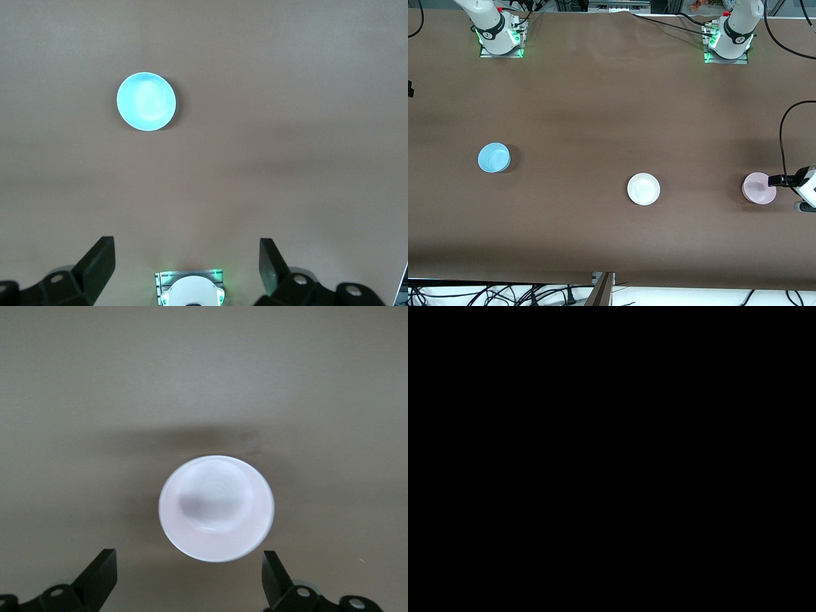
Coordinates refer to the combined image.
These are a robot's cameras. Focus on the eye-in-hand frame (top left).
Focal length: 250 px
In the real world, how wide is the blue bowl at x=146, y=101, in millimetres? 123 millimetres, roughly.
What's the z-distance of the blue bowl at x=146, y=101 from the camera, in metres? I'd estimate 0.548 metres.
